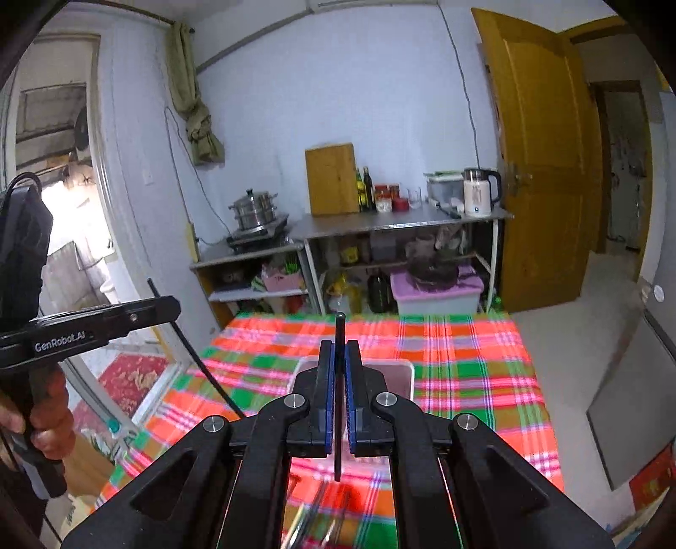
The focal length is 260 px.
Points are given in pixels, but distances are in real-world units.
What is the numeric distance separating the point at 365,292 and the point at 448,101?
4.728ft

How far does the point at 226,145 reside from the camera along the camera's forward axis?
4.951ft

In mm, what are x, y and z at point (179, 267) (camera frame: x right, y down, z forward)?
(-909, -92, 1317)

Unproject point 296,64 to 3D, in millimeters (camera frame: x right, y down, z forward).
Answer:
(-255, -1407, 1217)

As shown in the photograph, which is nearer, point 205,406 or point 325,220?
point 205,406

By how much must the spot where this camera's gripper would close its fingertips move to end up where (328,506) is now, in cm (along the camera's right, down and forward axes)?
(-1.1, 26.5, 12.5)

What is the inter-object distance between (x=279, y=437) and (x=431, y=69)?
6.079 ft

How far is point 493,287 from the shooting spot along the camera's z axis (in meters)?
1.350

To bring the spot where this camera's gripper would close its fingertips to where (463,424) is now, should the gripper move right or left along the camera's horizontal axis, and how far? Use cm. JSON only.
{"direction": "right", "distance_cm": 3.7}

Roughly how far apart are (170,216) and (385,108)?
1.435 meters

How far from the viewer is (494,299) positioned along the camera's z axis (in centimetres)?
134.4

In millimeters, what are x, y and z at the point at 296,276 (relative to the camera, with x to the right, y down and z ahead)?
(-213, -38, 1403)

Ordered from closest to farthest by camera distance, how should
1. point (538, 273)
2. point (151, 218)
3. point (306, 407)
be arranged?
point (306, 407)
point (151, 218)
point (538, 273)

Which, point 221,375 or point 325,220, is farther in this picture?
point 325,220

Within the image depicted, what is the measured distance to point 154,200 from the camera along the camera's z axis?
3.640 ft

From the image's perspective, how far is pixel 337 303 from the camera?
5.369 ft

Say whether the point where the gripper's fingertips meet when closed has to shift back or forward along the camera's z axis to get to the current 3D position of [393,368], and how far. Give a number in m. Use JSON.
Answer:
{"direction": "forward", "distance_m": 0.178}

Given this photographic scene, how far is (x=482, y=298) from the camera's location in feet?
4.571

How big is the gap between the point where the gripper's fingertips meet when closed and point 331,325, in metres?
0.514

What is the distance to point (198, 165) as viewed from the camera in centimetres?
150.7

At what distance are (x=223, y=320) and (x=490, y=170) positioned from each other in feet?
6.089

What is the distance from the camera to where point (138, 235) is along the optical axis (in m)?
1.032

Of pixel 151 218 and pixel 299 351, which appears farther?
pixel 151 218

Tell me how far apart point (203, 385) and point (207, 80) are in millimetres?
1942

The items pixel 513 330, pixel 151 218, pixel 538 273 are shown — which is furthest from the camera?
pixel 538 273

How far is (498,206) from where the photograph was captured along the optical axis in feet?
3.926

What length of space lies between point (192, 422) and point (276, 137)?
163.4 cm
